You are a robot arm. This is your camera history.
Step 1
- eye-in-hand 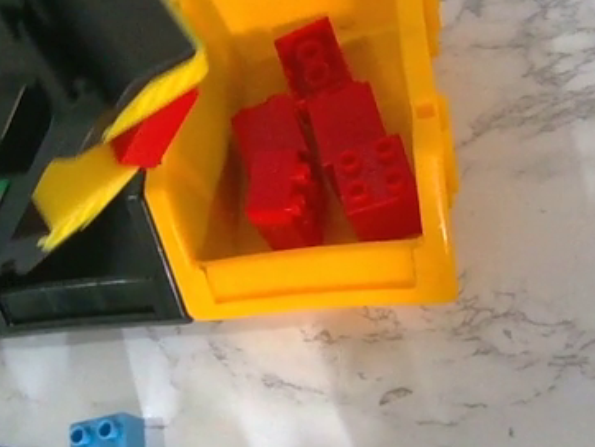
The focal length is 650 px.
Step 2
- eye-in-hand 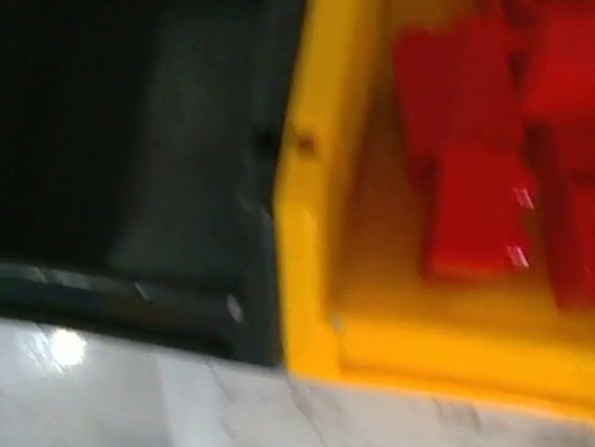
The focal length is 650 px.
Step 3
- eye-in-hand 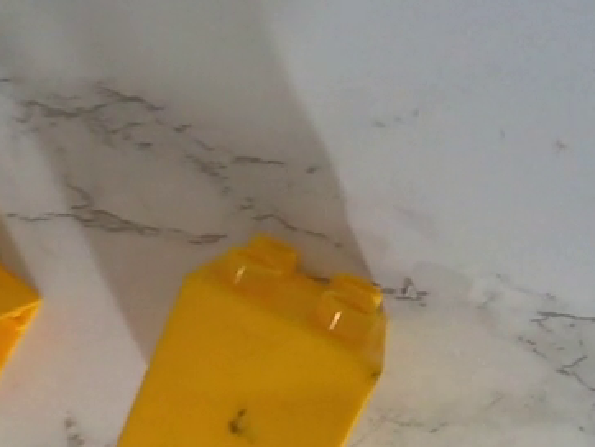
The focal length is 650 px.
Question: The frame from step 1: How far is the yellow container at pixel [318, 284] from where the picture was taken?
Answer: 0.28 m

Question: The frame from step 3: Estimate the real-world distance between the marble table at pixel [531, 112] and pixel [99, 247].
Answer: 0.08 m

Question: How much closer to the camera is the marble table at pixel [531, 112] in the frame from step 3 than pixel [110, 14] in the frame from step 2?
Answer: 0.14 m

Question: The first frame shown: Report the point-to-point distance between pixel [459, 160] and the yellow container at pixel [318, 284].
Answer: 0.10 m

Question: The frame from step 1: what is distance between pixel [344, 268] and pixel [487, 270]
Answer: 0.07 m

